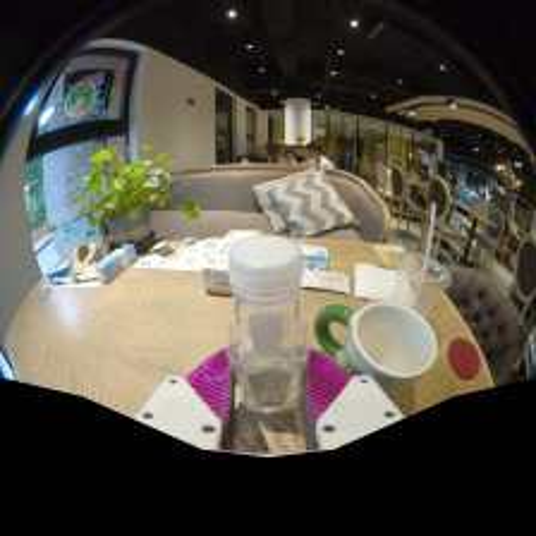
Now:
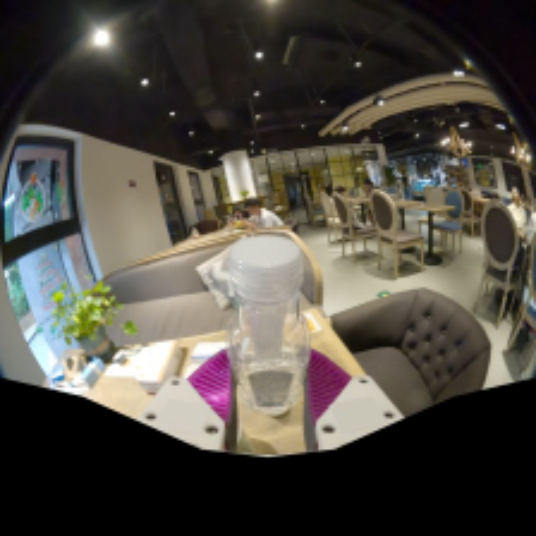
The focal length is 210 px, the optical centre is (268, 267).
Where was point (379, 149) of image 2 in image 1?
[438, 145]
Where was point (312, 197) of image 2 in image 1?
[361, 165]
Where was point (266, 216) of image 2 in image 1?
[324, 163]
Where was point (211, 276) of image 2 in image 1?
[271, 196]
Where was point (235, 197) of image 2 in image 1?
[289, 140]
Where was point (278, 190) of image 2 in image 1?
[332, 147]
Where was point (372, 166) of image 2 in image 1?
[426, 157]
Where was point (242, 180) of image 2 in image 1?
[301, 127]
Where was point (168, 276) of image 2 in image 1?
[219, 189]
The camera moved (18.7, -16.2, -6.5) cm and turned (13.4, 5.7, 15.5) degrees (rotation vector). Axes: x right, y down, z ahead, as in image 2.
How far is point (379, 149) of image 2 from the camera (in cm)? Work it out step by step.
Match in image 1: (438, 145)
Lens distortion: too large to triangulate
Estimated depth: about 502.4 cm
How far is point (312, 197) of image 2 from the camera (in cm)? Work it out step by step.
Match in image 1: (361, 165)
Lens distortion: too large to triangulate
Estimated depth: about 605.8 cm
